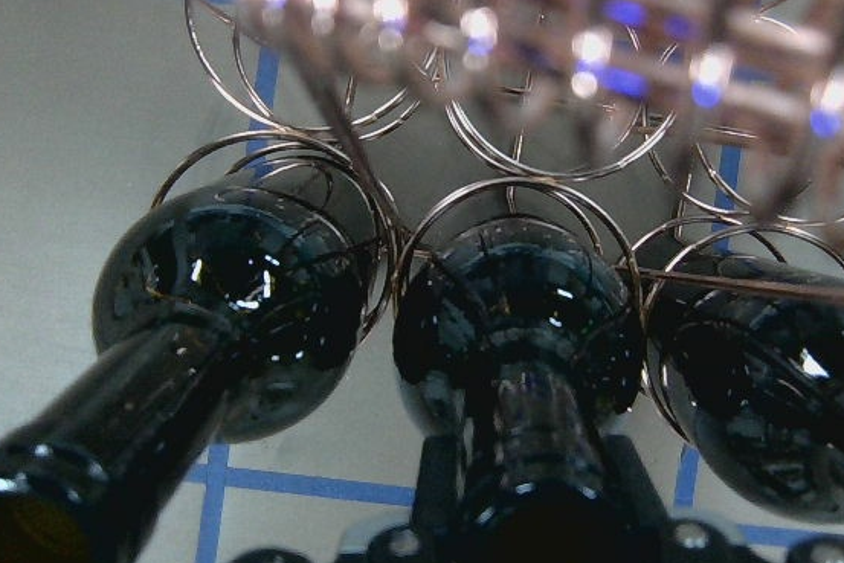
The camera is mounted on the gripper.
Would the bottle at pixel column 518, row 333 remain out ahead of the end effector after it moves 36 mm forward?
no
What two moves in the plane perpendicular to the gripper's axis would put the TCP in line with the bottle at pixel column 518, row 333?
left by 1 mm, up by 29 mm
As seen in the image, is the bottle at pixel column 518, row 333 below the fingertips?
no
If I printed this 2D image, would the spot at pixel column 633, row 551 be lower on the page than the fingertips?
yes
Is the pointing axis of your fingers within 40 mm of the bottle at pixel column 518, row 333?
yes
